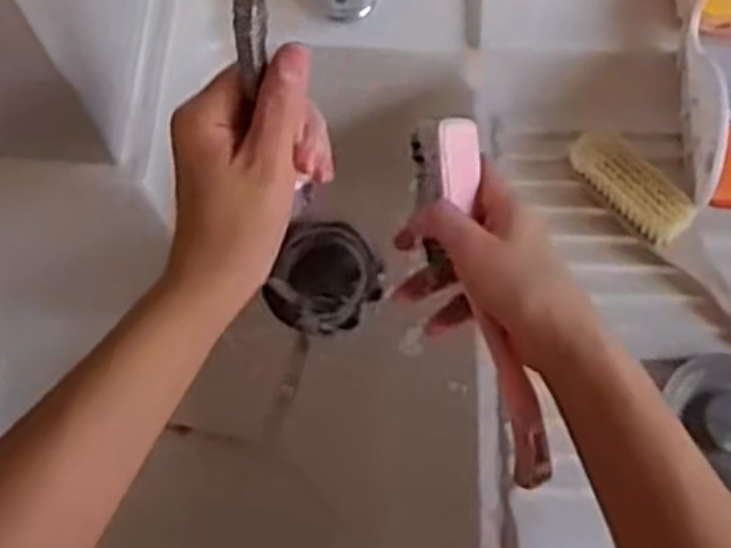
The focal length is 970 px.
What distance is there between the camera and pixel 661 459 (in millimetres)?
470

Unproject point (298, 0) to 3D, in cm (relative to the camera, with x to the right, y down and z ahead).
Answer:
(-4.9, -20.7, 70.1)

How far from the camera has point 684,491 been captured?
18.27 inches

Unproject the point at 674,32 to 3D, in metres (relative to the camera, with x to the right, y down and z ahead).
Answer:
(0.224, -0.177, 0.675)

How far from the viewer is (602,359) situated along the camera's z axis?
0.486 meters

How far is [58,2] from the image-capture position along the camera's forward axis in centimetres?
47.5

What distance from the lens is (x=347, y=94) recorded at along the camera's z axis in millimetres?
839

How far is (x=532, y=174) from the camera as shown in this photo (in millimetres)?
675

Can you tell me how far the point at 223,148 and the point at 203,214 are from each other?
1.26 inches

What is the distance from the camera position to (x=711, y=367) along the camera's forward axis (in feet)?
1.962

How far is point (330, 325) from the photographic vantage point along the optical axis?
864 mm

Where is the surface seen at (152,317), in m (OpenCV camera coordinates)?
(-0.098, 0.017, 0.457)

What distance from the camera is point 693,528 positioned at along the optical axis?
459 mm
